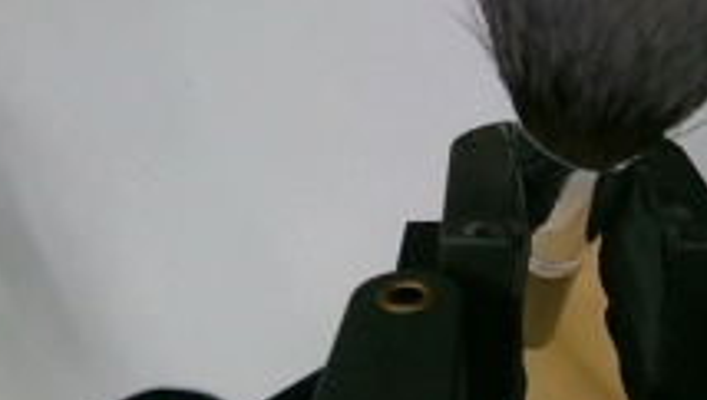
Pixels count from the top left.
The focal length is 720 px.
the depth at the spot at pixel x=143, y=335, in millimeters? I'd say 343 millimeters.
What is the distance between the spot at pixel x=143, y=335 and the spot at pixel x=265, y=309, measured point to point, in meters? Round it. Roughly 0.06 meters in a straight line.
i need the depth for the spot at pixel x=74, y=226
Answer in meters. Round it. Estimated at 0.38 meters.
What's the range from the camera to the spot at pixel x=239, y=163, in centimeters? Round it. The depth is 36 centimeters.
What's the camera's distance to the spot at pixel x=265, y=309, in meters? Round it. Somewhere near 0.33 meters.
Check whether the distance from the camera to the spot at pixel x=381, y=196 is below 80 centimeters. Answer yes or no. yes
